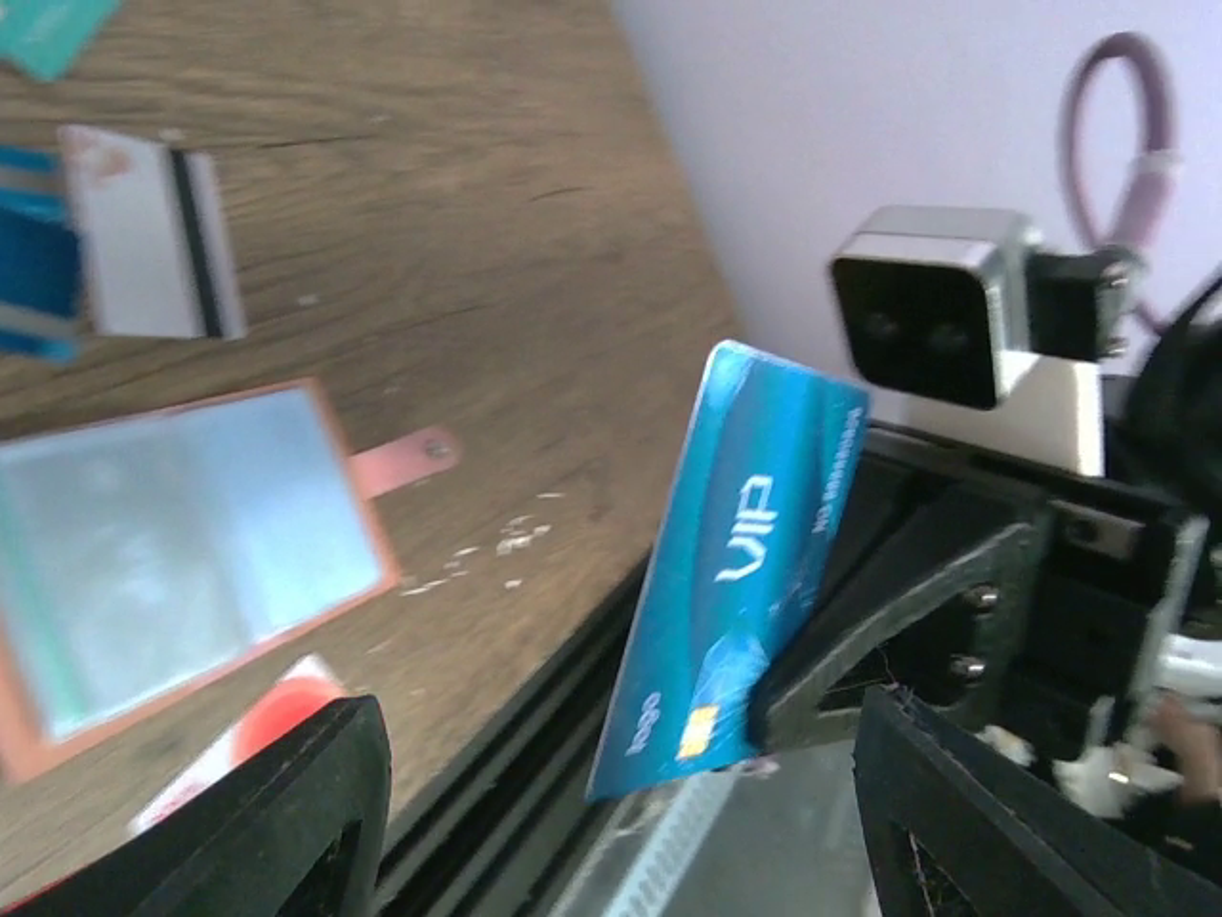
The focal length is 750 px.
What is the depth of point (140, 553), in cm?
26.0
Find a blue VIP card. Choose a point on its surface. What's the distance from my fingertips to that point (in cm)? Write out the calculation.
Where the fingertips would meet: pixel (623, 737), depth: about 9.5 cm
Blue VIP card: pixel (778, 428), depth: about 13.8 cm
Ahead = object depth - fingertip depth = 13.8 - 9.5 = 4.3 cm
Right of the fingertips: about 2.9 cm
Down from the fingertips: about -4.1 cm
Distance = sqrt(ahead^2 + right^2 + down^2) = sqrt(4.3^2 + 2.9^2 + (-4.1)^2) = 6.6 cm
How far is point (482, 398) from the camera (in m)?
0.429
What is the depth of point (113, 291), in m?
0.288
